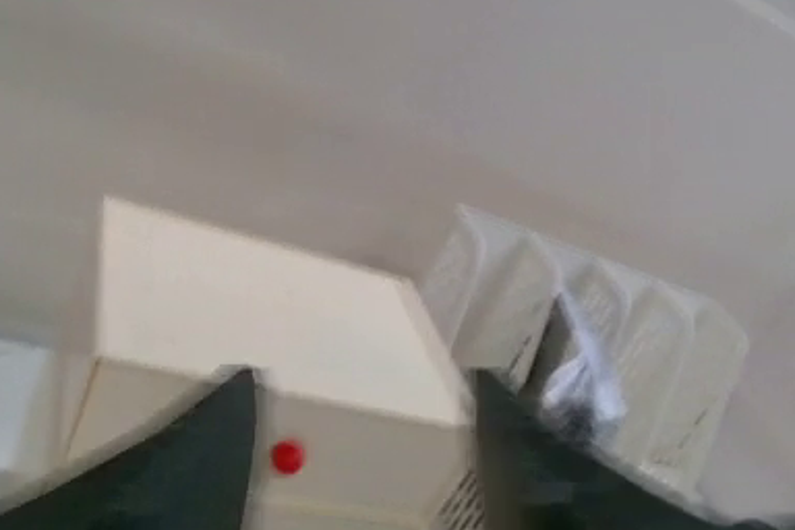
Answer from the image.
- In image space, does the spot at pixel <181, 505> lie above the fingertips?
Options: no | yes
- no
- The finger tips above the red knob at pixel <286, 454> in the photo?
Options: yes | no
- yes
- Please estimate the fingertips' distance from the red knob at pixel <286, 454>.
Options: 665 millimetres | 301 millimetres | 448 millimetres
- 301 millimetres
